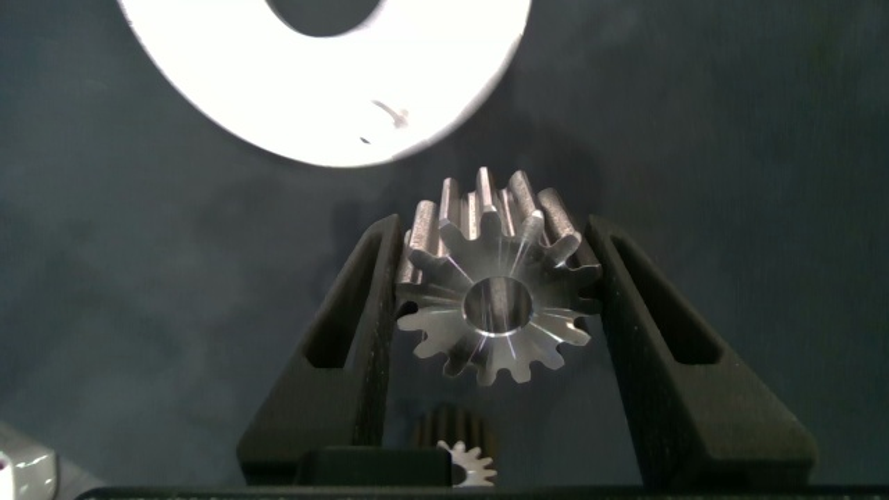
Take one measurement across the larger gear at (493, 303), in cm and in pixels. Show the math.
True size ~ 5.4 cm
Edges: (479, 380), (518, 171)
Size in the image = sqrt((518 - 479)**2 + (380 - 171)**2) = 213 px
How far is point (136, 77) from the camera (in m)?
0.167
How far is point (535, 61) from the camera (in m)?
0.162
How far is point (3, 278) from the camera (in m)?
0.200
